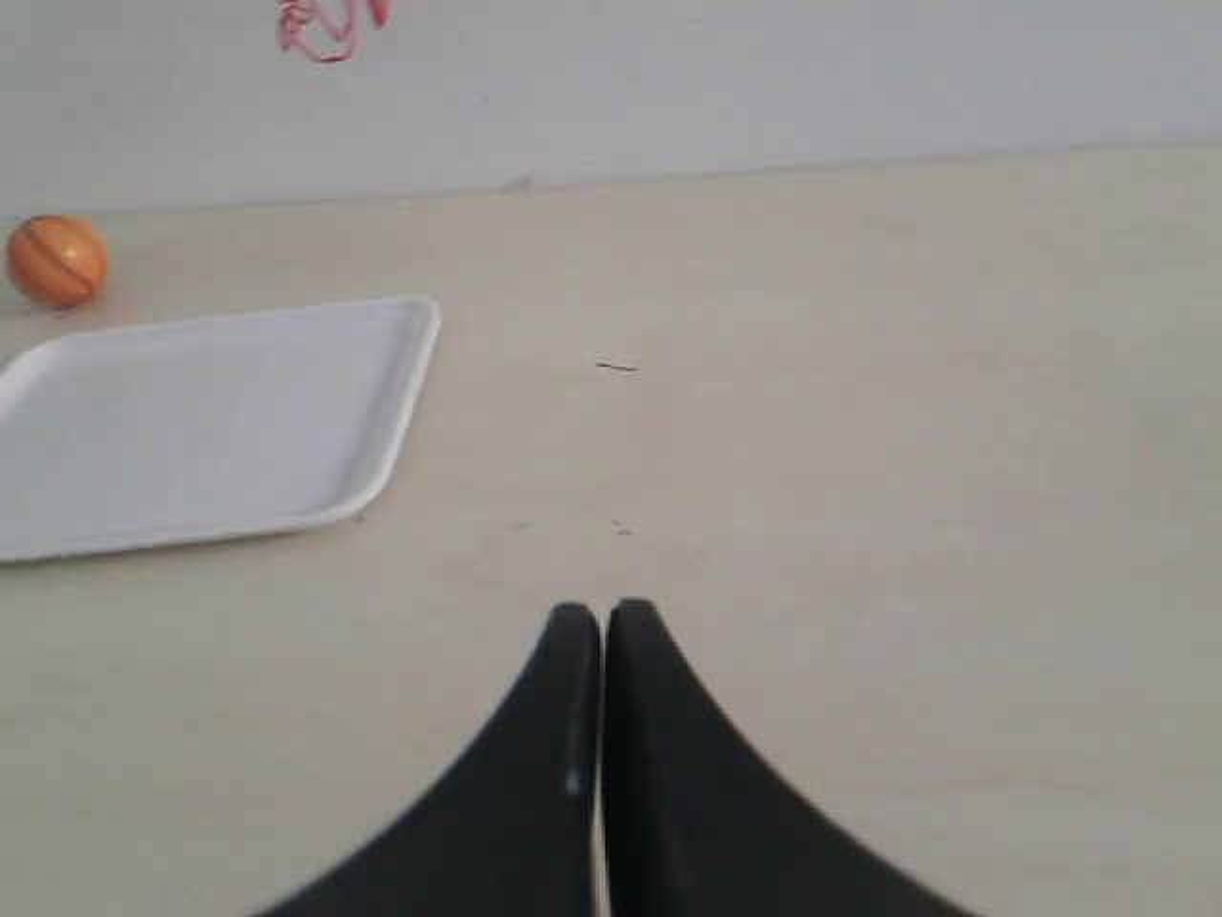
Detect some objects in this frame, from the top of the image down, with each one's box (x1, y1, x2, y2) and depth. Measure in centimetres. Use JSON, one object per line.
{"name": "orange ball", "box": [6, 216, 109, 309], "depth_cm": 58.1}
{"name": "white plastic tray", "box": [0, 298, 441, 562], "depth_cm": 48.3}

